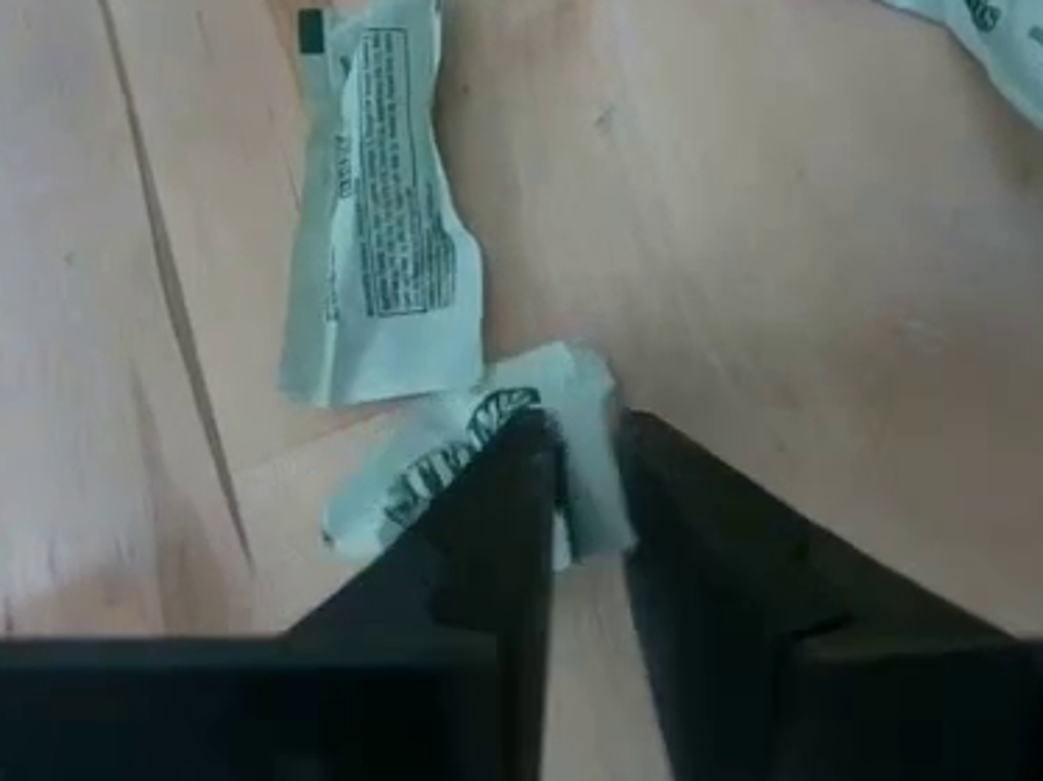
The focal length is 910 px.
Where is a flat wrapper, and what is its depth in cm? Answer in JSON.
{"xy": [372, 227], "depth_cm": 13.0}
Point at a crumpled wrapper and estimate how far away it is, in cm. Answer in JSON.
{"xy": [578, 386], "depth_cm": 11.7}
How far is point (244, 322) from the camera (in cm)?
14.6
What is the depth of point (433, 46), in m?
0.133
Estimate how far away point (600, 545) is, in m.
0.111
